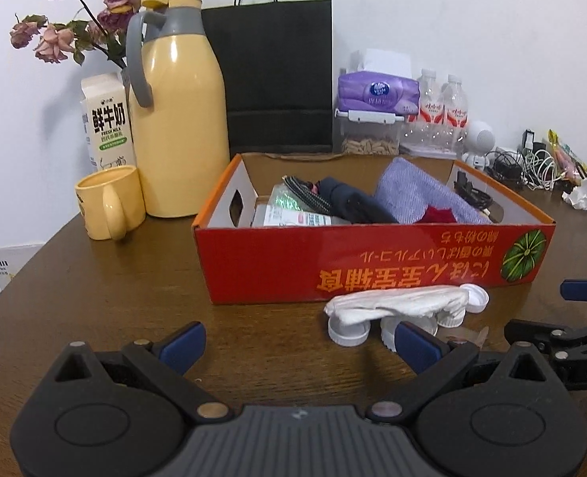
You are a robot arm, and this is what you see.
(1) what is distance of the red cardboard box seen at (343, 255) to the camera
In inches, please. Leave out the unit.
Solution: 8
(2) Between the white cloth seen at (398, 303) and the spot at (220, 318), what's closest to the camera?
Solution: white cloth seen at (398, 303)
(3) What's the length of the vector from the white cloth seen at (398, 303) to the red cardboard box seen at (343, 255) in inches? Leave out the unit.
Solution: 2
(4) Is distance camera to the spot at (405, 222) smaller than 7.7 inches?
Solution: no
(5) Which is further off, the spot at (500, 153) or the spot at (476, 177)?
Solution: spot at (500, 153)
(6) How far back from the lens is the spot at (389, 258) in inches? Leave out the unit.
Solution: 8
